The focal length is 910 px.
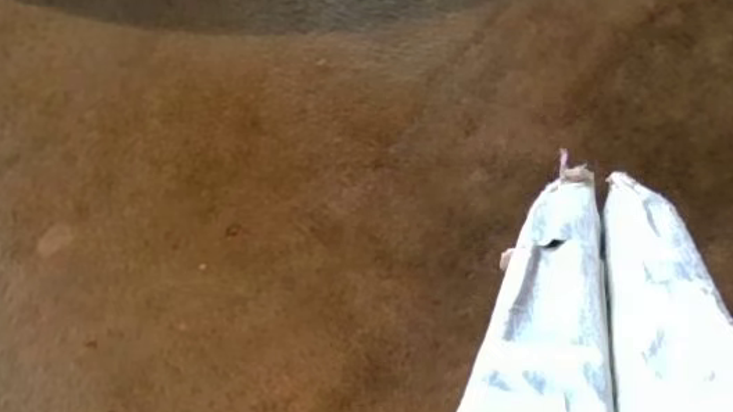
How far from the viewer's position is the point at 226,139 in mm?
623

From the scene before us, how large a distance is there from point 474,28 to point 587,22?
2.99 inches

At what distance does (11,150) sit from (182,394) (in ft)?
0.662

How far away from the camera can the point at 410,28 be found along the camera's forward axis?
610 millimetres

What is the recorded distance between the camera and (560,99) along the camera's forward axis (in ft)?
1.925

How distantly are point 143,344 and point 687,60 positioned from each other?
405 mm

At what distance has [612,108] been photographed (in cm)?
58.0

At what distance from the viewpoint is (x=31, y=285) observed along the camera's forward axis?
636mm

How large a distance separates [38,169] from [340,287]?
22.0 centimetres

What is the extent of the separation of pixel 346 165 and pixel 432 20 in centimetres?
11.3

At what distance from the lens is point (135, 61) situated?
2.104 ft

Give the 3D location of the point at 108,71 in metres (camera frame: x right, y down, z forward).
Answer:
(-0.168, -0.089, 0.644)

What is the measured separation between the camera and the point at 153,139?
0.633 m

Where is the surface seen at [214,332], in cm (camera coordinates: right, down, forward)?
(-9.6, 8.4, 61.0)

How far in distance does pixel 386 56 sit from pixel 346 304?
0.167 metres

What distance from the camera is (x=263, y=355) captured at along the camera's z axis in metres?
0.602

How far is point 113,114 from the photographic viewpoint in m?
0.640

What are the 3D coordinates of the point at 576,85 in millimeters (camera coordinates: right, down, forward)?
(140, -80, 586)
